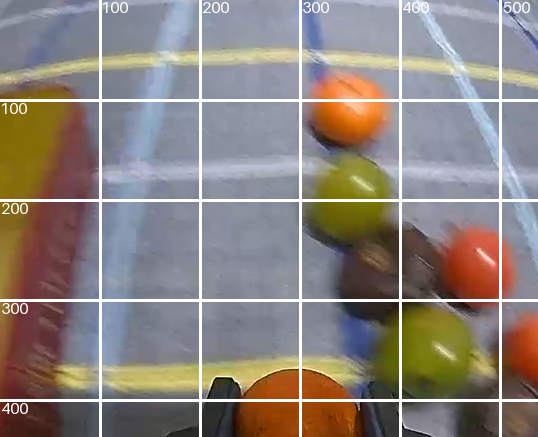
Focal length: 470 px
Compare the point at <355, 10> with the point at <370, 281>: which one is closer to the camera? The point at <370, 281>, I think.
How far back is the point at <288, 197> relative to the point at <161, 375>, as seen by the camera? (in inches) 2.2 inches farther.
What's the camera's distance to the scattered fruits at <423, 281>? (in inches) Around 6.7 inches.
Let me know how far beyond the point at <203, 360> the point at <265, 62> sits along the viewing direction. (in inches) About 5.1 inches.
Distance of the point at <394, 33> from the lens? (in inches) Depth: 13.3 inches.
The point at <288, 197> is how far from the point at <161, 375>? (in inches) It comes to 4.1 inches.
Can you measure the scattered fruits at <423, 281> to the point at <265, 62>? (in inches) I'd say 7.7 inches.
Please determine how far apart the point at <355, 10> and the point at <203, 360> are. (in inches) Around 12.3 inches, point to point.
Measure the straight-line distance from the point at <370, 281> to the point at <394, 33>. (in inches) I'd say 9.6 inches.
